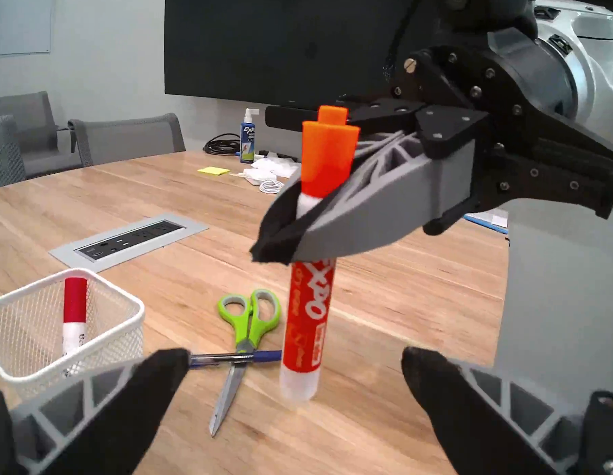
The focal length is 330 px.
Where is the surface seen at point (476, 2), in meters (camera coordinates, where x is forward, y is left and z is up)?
(0.115, -0.065, 0.090)

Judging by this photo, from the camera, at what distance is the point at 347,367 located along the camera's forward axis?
1.096 ft

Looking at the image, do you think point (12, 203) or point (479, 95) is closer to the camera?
point (479, 95)

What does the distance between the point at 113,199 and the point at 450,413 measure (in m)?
0.801

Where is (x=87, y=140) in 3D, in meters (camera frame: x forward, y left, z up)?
(0.990, 0.698, 0.320)

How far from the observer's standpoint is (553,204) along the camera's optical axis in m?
0.947

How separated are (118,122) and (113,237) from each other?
757mm

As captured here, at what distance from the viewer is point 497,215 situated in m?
0.951

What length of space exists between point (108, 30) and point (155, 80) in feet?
1.629

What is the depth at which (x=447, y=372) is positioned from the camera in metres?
0.086

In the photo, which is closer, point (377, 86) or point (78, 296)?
point (78, 296)

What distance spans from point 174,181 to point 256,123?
0.608 m

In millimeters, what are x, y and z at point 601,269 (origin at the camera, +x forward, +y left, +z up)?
(919, -935, -89)

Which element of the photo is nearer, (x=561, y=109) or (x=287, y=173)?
(x=561, y=109)

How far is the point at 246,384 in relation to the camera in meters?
0.297

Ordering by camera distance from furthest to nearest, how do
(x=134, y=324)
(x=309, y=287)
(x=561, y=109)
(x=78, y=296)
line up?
(x=78, y=296) > (x=134, y=324) > (x=561, y=109) > (x=309, y=287)

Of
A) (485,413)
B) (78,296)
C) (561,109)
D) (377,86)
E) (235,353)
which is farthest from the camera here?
(377,86)

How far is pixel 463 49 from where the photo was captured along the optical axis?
0.413 feet

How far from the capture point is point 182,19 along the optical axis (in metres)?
1.248

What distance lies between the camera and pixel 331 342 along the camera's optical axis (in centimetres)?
36.9

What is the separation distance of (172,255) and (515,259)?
1054 millimetres

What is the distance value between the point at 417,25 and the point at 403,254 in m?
0.692

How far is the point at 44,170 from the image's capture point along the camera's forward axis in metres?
1.853
